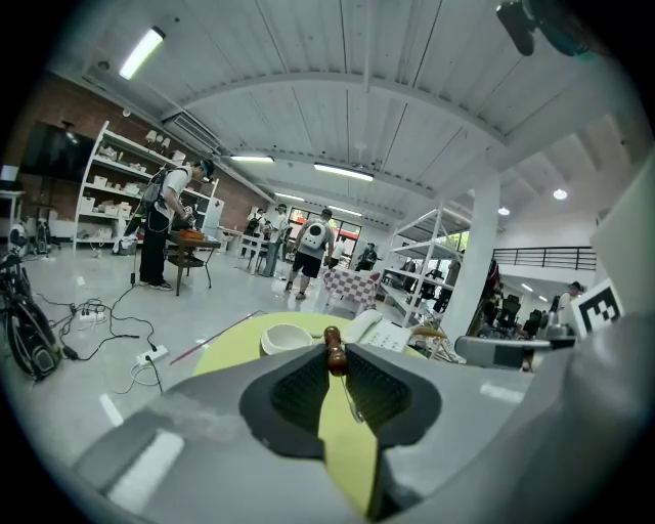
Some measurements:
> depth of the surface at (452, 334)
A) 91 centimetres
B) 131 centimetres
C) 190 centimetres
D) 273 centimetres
B
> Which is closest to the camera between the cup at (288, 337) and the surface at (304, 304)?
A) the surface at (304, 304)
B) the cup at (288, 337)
B
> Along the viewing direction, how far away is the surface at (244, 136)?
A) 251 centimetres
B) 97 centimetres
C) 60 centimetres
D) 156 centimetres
A
